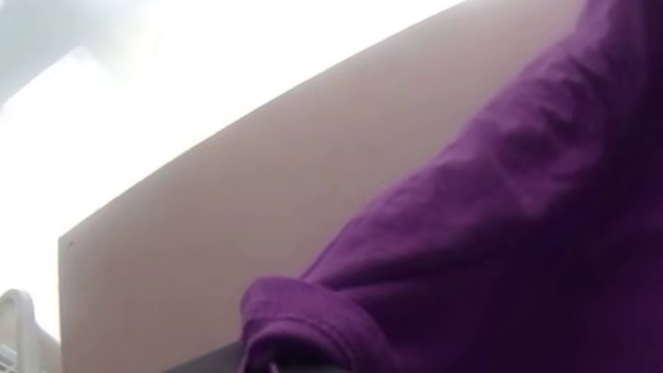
pixel (371, 60) camera range:
50 cm
pixel (166, 180) camera range:
47 cm
pixel (344, 80) camera range:
49 cm
pixel (352, 21) camera range:
64 cm
pixel (319, 62) camera range:
66 cm
pixel (278, 368) camera range:
8 cm
pixel (373, 7) depth:
64 cm
measured distance pixel (319, 62) to pixel (166, 180):
31 cm
